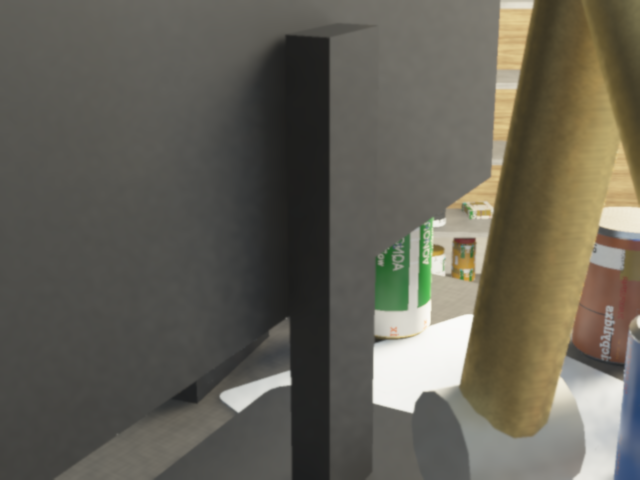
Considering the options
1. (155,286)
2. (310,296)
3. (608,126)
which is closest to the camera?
(608,126)

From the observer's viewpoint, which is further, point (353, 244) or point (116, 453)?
point (116, 453)

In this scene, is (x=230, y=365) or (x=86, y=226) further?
(x=230, y=365)

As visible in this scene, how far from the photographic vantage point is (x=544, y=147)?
368 mm

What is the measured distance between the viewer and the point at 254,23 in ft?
1.525

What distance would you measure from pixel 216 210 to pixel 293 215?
65mm

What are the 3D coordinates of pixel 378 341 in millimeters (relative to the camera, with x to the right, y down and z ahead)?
(48, 84, 818)

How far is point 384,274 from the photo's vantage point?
79.5 cm

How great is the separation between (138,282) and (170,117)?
7.1 cm

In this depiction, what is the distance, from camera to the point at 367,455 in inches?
23.56

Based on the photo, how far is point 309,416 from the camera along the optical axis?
55.0 centimetres

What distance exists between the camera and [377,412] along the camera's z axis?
680 millimetres

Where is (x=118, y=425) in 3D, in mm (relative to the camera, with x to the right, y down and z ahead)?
(-85, 79, 420)

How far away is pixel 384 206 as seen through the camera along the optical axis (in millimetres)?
630

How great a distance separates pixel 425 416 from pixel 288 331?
38.3 cm

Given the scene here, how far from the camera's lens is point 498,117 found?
3871 millimetres

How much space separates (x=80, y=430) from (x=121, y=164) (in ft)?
0.354

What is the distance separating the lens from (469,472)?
1.404ft

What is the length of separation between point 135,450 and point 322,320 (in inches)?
8.01

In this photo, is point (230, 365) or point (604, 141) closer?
point (604, 141)

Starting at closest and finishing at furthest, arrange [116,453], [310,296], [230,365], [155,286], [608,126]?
[608,126] → [155,286] → [310,296] → [116,453] → [230,365]

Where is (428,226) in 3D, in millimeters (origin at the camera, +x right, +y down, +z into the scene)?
(87, -11, 796)

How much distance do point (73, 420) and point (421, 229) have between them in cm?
44.2
